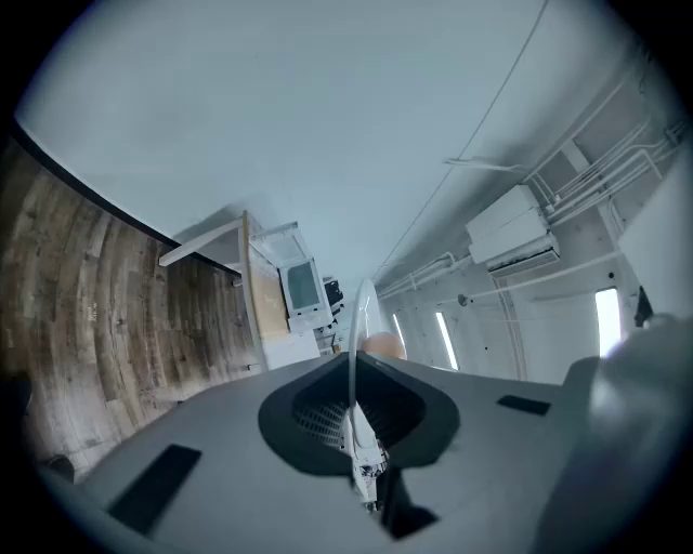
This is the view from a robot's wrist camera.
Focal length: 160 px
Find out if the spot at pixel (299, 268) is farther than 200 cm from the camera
no
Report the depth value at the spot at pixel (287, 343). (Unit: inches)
32.5 in
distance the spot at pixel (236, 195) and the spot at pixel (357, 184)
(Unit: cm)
71.3 cm
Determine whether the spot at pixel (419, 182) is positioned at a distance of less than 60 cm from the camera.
no
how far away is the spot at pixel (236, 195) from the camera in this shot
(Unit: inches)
28.5 in
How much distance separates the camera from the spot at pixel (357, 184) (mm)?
951 mm
